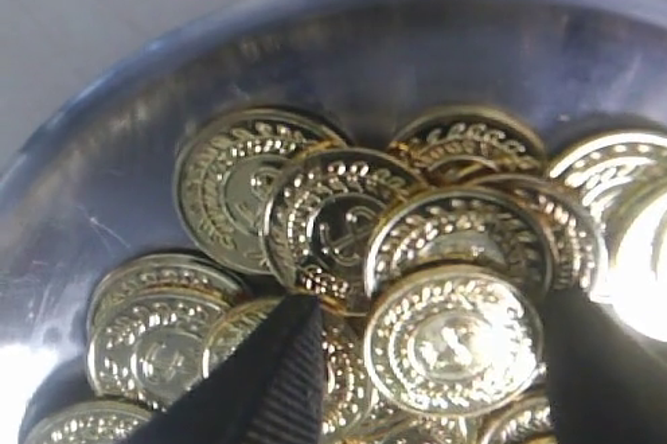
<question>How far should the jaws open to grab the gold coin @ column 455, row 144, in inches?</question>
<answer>0.5 in.</answer>
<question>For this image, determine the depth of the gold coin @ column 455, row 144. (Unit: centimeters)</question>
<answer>11.0 cm.</answer>
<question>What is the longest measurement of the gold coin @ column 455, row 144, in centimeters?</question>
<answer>2.4 cm.</answer>
